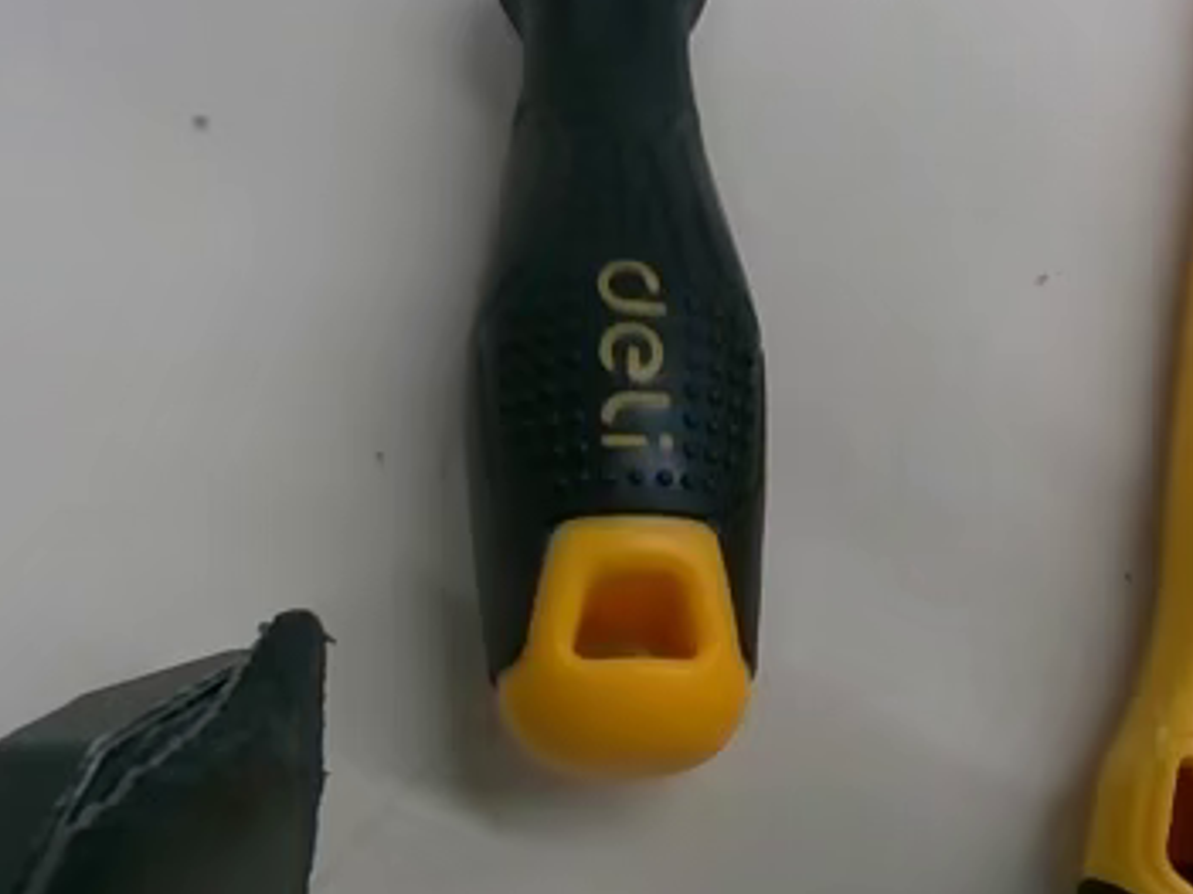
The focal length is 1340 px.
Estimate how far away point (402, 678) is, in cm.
11.7
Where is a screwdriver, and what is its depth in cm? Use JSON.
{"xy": [616, 402], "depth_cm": 11.4}
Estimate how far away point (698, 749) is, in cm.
11.2
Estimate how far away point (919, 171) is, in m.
0.15
